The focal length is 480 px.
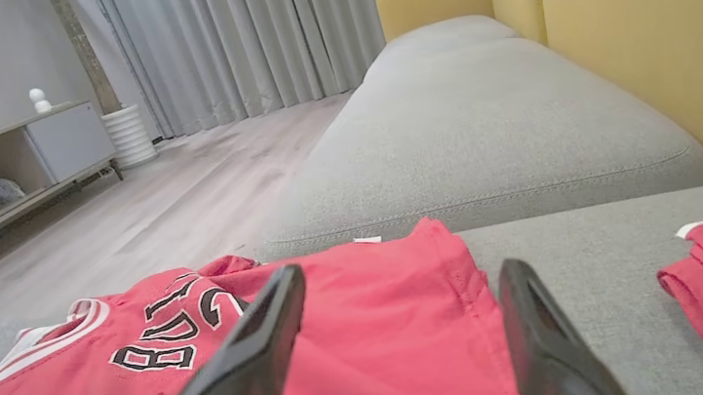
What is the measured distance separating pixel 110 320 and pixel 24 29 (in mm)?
3301

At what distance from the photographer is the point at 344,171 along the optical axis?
66.0 cm

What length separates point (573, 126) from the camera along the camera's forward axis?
1.863ft

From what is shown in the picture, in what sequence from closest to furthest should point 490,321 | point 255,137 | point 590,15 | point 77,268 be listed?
point 490,321, point 590,15, point 77,268, point 255,137

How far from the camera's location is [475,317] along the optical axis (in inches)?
9.72

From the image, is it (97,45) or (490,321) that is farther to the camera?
(97,45)

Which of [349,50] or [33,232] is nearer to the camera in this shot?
[33,232]

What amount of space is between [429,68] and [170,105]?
3.200 metres

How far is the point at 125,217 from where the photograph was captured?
222.2cm

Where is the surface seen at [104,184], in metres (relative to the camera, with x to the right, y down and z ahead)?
(-1.485, -0.069, 3.064)

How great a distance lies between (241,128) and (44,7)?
4.427 ft

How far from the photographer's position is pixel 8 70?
2836mm

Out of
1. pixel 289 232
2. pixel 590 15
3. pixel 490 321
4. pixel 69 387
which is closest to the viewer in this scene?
pixel 490 321

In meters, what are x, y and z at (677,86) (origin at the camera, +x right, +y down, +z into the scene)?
(0.419, -0.145, 0.594)

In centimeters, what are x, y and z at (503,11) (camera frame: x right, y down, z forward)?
(65.4, -79.8, 208.3)

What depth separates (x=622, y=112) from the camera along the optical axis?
1.902ft

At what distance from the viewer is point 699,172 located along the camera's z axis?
1.572ft

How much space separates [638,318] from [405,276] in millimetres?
127

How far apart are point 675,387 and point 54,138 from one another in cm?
291.1

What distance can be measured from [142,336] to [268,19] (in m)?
3.538

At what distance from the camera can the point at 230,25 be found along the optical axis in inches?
143.41

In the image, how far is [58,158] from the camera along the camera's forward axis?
8.451 feet

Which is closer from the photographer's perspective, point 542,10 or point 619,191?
point 619,191
